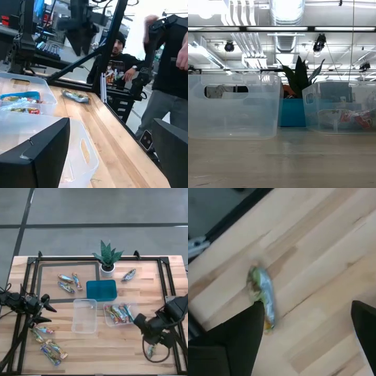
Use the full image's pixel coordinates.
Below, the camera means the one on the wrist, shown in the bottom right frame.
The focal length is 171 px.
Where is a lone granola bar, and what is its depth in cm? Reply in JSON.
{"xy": [260, 295], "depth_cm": 27.5}
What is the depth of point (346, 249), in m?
0.28
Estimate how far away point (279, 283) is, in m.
0.29
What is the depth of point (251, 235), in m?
0.29
